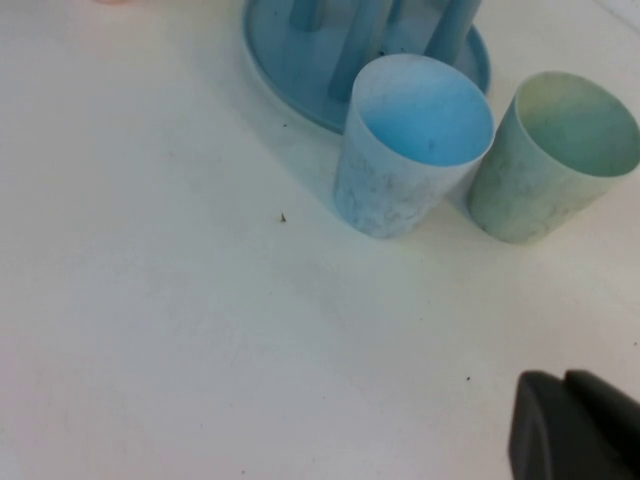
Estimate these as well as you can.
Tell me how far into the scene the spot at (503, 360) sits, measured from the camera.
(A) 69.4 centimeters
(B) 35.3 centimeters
B
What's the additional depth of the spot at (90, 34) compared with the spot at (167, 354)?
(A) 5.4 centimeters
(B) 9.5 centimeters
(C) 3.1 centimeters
B
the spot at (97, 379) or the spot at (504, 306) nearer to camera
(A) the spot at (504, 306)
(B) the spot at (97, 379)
B
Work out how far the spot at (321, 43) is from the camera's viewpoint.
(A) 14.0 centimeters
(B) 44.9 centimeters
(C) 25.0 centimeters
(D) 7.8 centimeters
B
